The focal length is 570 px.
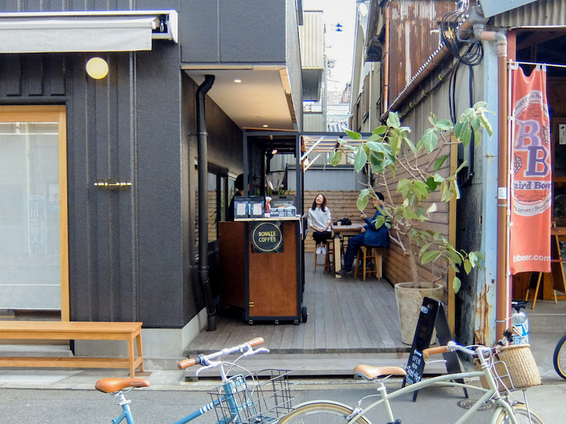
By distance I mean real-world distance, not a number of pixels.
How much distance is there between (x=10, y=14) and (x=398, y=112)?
700cm

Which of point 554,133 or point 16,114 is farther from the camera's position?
point 554,133

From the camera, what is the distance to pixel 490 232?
543 centimetres

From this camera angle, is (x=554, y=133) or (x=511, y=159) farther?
(x=554, y=133)

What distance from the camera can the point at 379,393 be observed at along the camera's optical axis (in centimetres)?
336

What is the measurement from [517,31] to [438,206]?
216 cm

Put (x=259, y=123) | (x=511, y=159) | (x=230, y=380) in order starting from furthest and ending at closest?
(x=259, y=123) > (x=511, y=159) > (x=230, y=380)

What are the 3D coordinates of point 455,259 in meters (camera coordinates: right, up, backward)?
(1.71, -0.48, -5.56)

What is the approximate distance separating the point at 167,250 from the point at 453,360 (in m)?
3.06

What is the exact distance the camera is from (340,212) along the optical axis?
15.9m

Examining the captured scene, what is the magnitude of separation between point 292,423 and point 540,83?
4.09m

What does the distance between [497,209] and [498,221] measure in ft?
0.38

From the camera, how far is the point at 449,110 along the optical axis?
6.60 m

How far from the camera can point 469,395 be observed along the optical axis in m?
5.12

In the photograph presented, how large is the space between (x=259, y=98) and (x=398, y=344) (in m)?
3.94

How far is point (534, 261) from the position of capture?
5440mm

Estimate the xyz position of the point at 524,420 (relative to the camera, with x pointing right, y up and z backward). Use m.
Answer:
(1.42, -1.22, -3.24)

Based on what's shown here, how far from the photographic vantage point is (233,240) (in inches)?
292

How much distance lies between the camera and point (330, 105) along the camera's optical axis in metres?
39.8

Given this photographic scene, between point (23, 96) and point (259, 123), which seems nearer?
point (23, 96)

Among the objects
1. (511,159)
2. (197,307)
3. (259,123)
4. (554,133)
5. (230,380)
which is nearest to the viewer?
(230,380)

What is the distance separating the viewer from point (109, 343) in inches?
238

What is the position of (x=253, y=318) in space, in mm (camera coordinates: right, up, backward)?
(-366, -1316, -7019)
